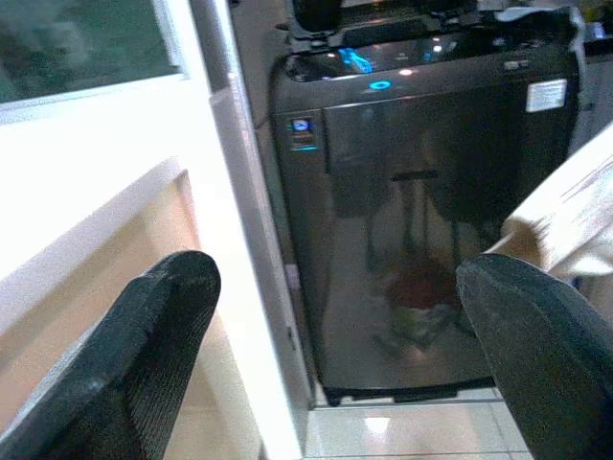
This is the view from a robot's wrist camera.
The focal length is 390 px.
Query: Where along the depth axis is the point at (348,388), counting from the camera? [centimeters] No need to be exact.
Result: 89 centimeters.
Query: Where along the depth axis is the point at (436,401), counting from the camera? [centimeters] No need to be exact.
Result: 86 centimeters.
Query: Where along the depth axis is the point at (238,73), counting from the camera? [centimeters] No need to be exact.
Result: 53 centimeters.
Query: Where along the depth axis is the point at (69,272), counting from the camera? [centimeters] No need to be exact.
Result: 29 centimeters.
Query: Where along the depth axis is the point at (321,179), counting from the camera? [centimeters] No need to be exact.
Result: 62 centimeters.
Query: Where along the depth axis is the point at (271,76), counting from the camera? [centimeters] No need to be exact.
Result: 60 centimeters.
